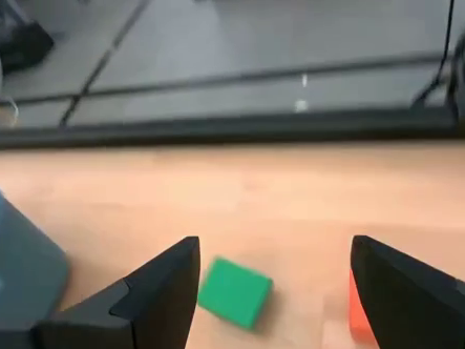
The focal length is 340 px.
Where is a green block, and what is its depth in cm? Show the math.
Location: (236, 287)
Opposite edges: (222, 316), (244, 268)
Size in pixels = √((244 − 222)² + (316 − 268)²) = 53 px
True size ≈ 2.8 cm
Depth = focal length × true size ÷ size in pixels = 340 × 2.8 ÷ 53 = 18.0 cm
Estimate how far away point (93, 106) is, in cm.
208.1
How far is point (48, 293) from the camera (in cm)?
23.1
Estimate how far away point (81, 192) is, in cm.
30.0
